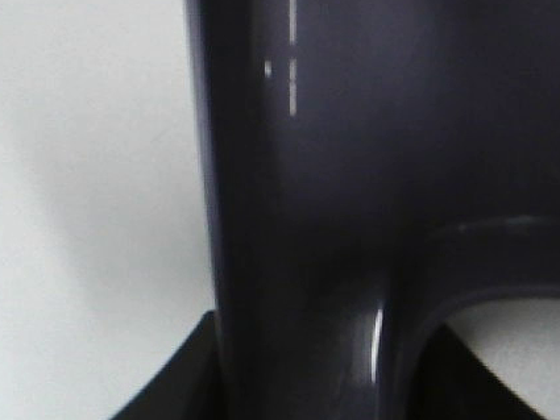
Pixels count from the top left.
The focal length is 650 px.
### the depth at the surface at (235, 156)? A rough figure will do.
0.12 meters

### What's the camera depth reading for the dustpan handle near (306, 399)? A rough figure will do.
0.13 meters

### depth of the surface at (277, 58)
A rough figure will do.
0.12 meters

